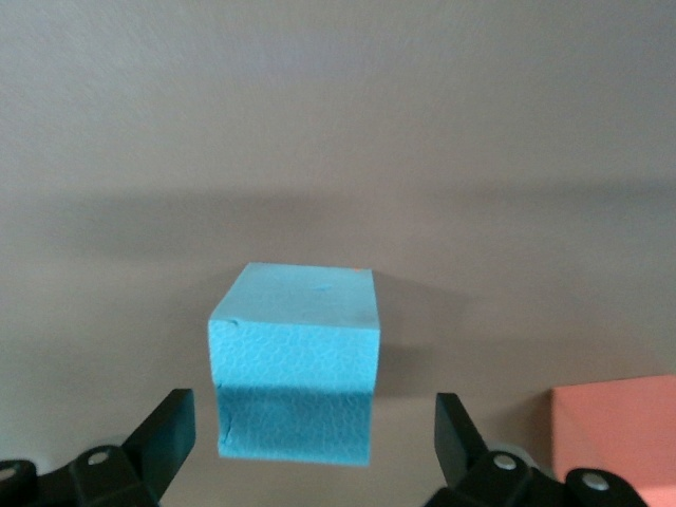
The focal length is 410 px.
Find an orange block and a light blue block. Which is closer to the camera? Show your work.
Orange block: at (619, 439), depth ≈ 17.5 cm
Light blue block: at (297, 360), depth ≈ 13.9 cm
Depths: 13.9 < 17.5
Closer: light blue block
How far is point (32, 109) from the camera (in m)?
0.171
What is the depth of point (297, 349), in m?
0.138
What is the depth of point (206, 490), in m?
0.242
